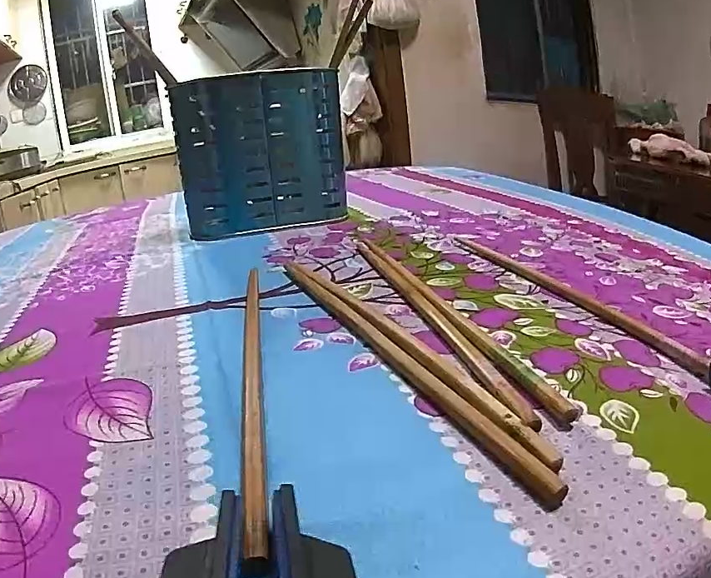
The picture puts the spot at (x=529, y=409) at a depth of 17 cm.
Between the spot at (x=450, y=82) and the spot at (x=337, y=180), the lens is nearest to the spot at (x=337, y=180).
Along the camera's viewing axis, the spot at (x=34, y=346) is 24 cm out.
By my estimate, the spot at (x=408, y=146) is 170 cm from the camera.
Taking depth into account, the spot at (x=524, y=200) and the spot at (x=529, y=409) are 45 cm apart.
